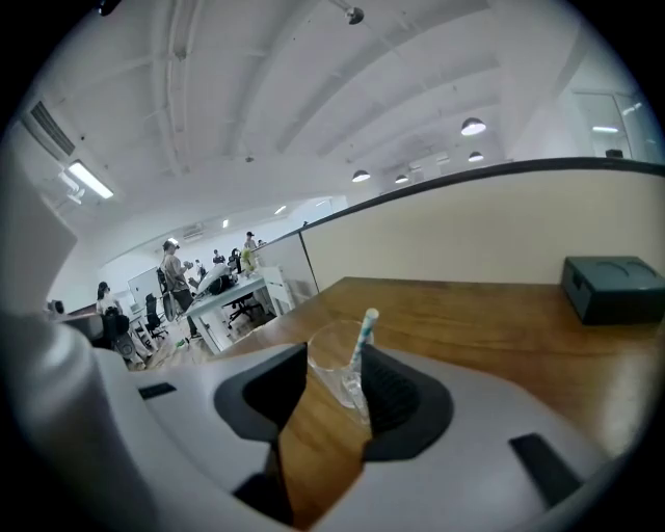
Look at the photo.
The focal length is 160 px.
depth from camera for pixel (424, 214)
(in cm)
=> It's 38.4 centimeters away.
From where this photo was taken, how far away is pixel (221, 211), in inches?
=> Roughly 126.1 inches from the viewpoint.
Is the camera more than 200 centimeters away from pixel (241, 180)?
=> yes
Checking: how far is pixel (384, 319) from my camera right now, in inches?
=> Around 13.3 inches.
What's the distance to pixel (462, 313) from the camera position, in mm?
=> It's about 262 millimeters away.
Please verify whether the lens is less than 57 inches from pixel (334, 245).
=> yes
